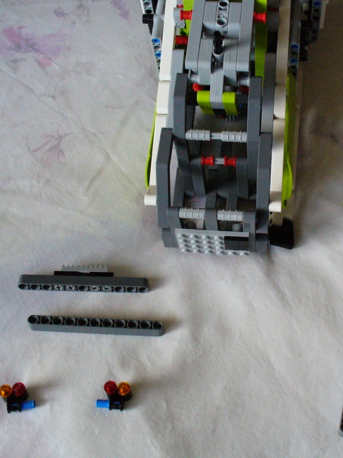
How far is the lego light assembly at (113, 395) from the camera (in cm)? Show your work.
Edge pixels: (96, 399), (130, 399)
Real span: about 2.1 cm
Span in the image = 130 - 96 = 34 px
Focal length: about 650 px
Depth = focal length * real span / span in the image = 650 * 2.1 / 34 = 40.1 cm
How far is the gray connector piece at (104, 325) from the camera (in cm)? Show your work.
Edge pixels: (28, 322), (164, 329)
Real span: about 8.9 cm
Span in the image = sqrt((164 - 28)^2 + (329 - 322)^2) = 136 px
Depth = focal length * real span / span in the image = 650 * 8.9 / 136 = 42.5 cm
